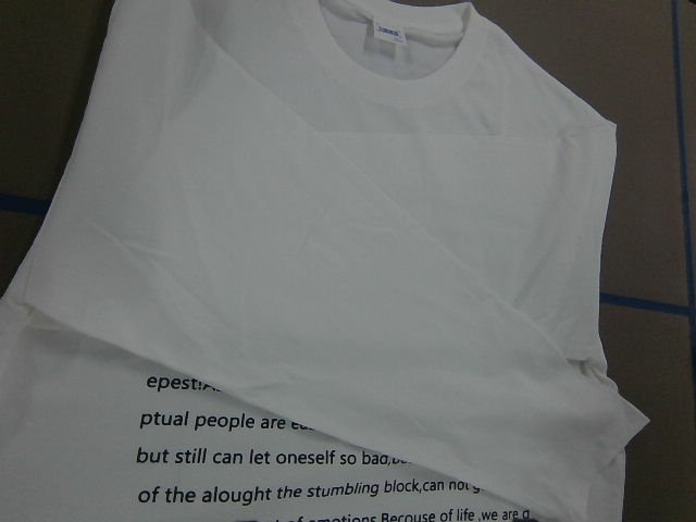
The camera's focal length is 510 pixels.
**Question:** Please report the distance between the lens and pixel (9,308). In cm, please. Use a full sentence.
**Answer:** Measured from the camera, pixel (9,308) is 29 cm away.

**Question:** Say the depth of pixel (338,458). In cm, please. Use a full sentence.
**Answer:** Looking through the camera, pixel (338,458) is about 36 cm away.

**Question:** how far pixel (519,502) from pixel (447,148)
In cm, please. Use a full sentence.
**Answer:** distance from pixel (519,502) to pixel (447,148) is roughly 30 cm

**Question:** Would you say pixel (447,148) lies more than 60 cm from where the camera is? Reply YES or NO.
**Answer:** NO

